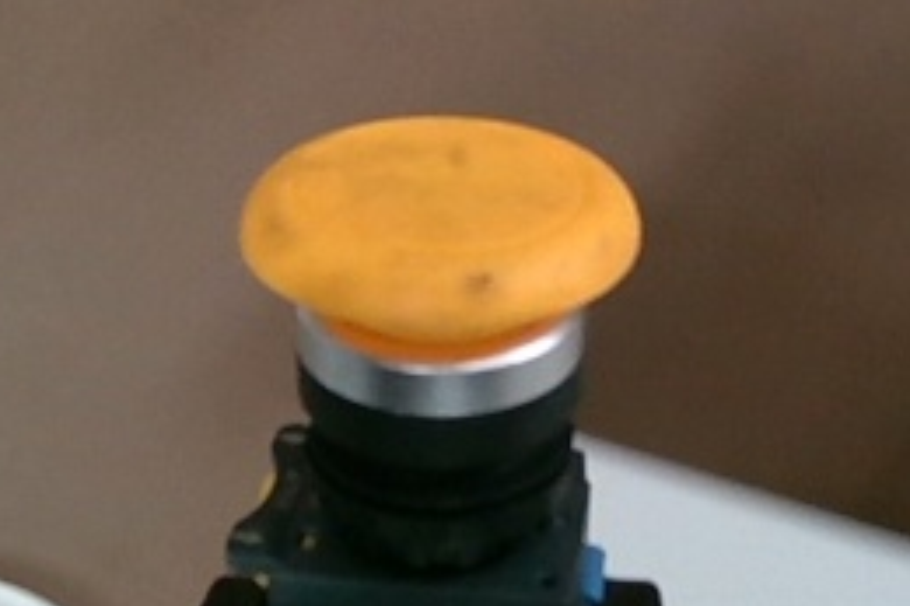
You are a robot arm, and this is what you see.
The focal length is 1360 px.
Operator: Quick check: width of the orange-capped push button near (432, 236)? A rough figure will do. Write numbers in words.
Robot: forty millimetres
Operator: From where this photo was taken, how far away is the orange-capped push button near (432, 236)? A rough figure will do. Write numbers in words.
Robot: one hundred thirty-one millimetres
